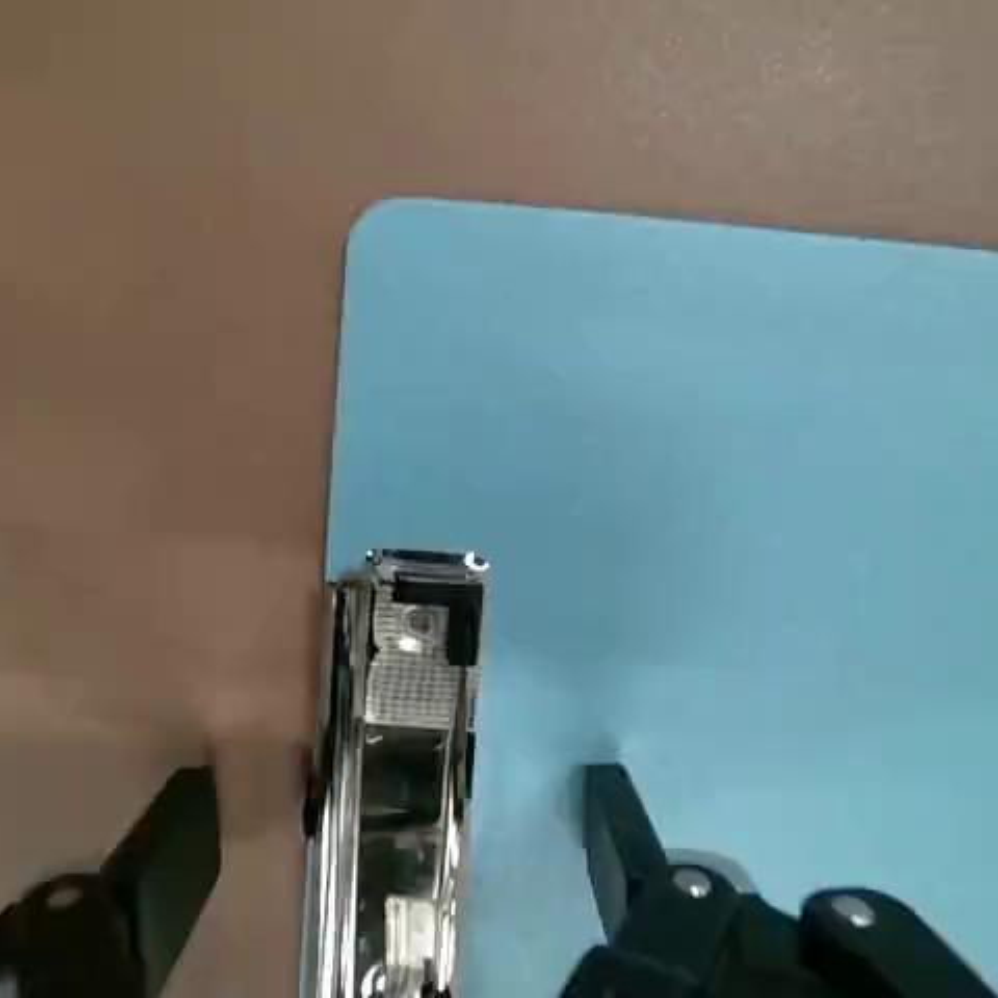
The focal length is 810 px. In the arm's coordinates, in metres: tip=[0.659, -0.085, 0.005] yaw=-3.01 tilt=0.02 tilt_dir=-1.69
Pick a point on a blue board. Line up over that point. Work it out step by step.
Blue board: pixel (778, 483)
Spot straight below the gripper: (407, 784)
Gap right in the picture ≈ 0.068 m
Gap up in the picture ≈ 0.059 m
Picture right, in the arm's axes = (cos(yaw), sin(yaw)) = (cos(-3.01), sin(-3.01)) = (-0.991, -0.131)
Picture up, in the arm's axes = (-sin(yaw), cos(yaw)) = (0.131, -0.991)
Move = gap right * picture right + gap up * picture up = 0.068 * (-0.991, -0.131) + 0.059 * (0.131, -0.991) = (-0.060, -0.067) m
Target = tip + move = (0.659, -0.085) + (-0.060, -0.067) = (0.599, -0.152) m
Distance to move = sqrt((-0.060)^2 + (-0.067)^2) = 0.090 m
Lined up before moving (within 0.02 m)? 0.090 >= 0.02, so no
